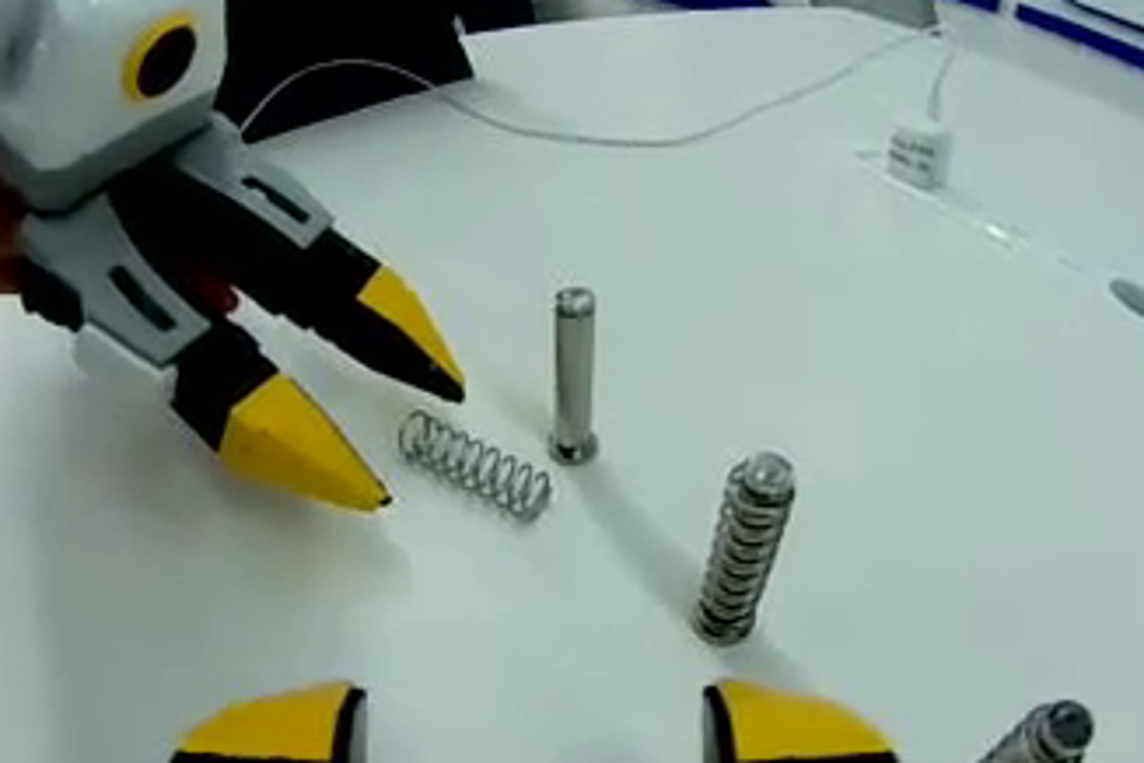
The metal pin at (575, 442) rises 5.7 centimeters from the table.
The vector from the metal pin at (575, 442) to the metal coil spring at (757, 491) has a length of 8.9 centimeters.
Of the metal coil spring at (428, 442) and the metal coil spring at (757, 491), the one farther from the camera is the metal coil spring at (428, 442).
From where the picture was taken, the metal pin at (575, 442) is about 23.0 centimeters away.
